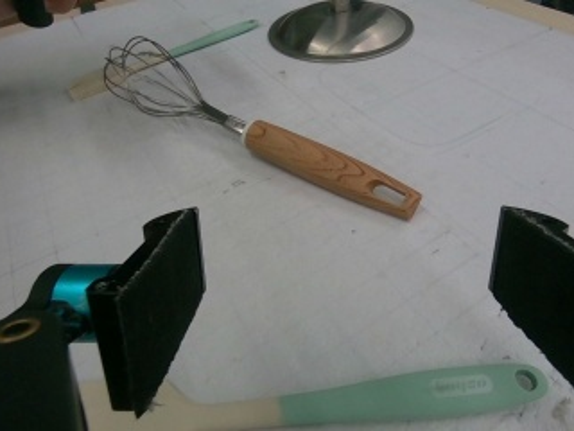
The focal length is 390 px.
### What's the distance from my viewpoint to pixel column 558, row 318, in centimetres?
Approximately 7.5 centimetres

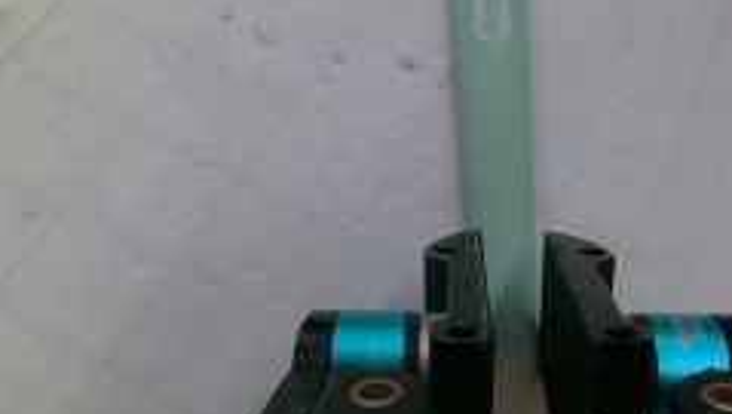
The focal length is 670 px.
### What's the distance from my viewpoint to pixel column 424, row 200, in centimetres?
Approximately 12.2 centimetres

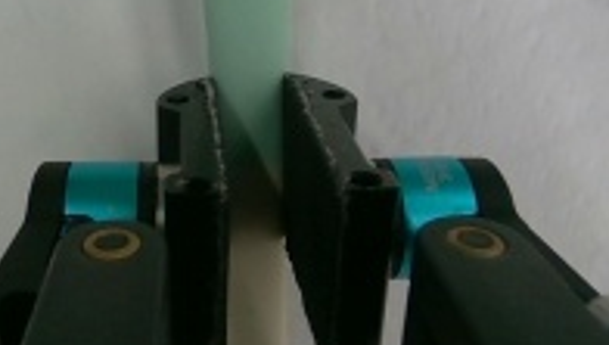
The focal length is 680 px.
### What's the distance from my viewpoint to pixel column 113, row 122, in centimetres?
Approximately 11.4 centimetres

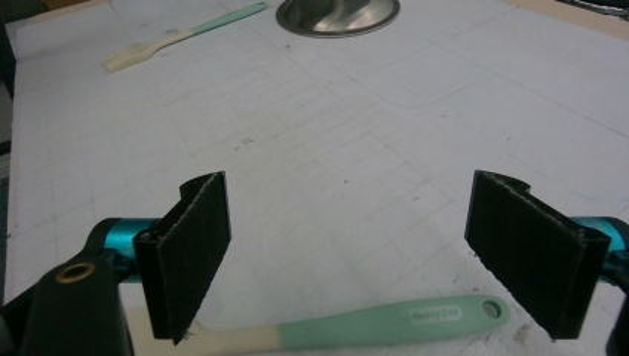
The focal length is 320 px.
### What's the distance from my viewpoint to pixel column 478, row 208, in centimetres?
Approximately 9.6 centimetres

